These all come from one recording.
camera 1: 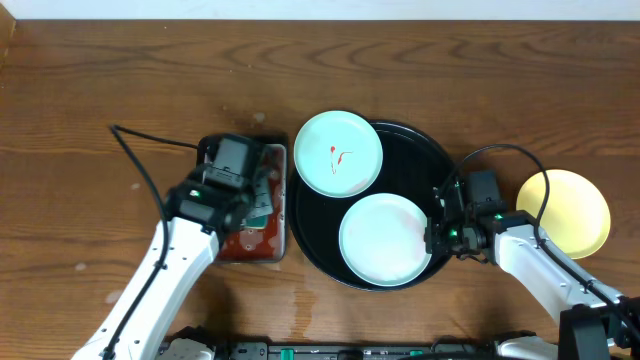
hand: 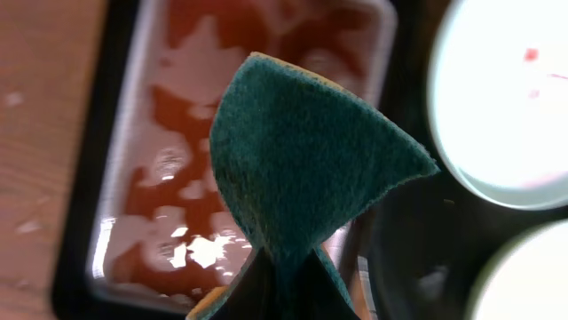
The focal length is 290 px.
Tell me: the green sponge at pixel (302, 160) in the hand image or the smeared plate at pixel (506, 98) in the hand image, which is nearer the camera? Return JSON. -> {"result": "green sponge"}
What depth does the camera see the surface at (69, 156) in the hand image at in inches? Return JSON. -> {"result_in": 8}
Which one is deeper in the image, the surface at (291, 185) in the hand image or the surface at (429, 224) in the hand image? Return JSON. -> {"result": "surface at (429, 224) in the hand image"}
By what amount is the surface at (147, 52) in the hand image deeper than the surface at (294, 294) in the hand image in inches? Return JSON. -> {"result_in": 5}
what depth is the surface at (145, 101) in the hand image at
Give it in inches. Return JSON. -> {"result_in": 8}
